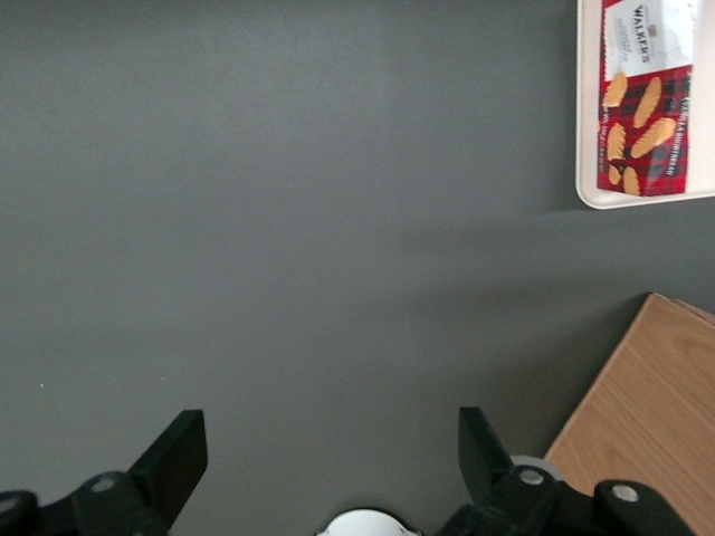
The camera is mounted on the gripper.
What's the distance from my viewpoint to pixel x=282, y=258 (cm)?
Close to 59.0 cm.
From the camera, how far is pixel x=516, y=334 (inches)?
I'd estimate 23.6 in.
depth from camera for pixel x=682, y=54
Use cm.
That's 39.0 cm.
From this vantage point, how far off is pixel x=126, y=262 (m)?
The camera is 0.609 m from pixel x=126, y=262.
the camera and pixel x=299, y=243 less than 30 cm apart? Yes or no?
no
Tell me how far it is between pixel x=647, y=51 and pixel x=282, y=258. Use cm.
Estimated: 46.6 cm.
